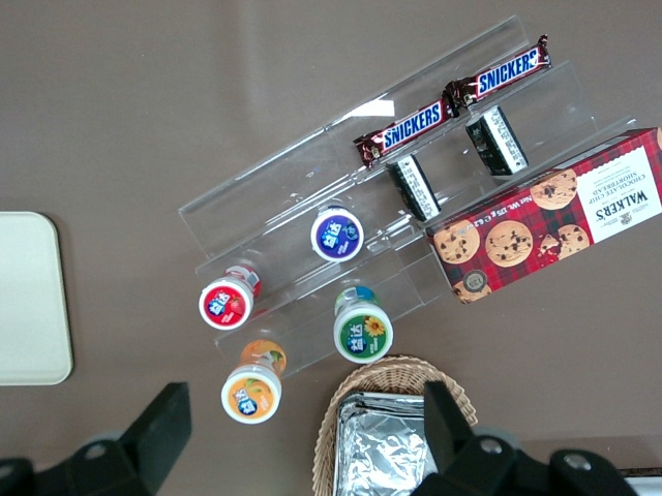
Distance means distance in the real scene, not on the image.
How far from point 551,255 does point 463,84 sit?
0.194 m

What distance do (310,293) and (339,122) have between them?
0.236 metres

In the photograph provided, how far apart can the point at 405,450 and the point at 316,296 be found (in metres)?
0.246

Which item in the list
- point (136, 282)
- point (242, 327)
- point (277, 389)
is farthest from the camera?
point (136, 282)

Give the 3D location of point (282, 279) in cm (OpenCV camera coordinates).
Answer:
(-7.7, 4.9, 58.3)

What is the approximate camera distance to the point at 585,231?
1.293ft

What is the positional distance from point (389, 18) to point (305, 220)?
283 millimetres

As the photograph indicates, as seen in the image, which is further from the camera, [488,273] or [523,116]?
[523,116]

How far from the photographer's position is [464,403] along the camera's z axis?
24.25 inches

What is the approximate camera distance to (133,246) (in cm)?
57.4

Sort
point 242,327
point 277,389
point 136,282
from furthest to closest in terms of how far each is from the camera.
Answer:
point 136,282
point 242,327
point 277,389

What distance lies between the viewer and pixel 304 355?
0.525m

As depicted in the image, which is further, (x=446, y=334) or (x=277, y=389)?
(x=446, y=334)

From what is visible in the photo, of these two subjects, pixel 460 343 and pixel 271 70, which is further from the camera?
pixel 460 343

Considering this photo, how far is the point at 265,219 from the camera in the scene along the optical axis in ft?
1.855

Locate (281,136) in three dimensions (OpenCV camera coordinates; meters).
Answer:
(-0.074, -0.145, 0.550)

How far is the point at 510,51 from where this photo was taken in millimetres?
527

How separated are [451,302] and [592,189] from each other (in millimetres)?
258

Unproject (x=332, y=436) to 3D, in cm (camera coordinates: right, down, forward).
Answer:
(-0.7, 28.0, 60.0)

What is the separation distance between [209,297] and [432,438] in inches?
12.86

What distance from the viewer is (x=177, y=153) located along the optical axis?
552 mm

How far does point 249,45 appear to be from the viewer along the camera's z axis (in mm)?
534

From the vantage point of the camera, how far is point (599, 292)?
1.957 ft
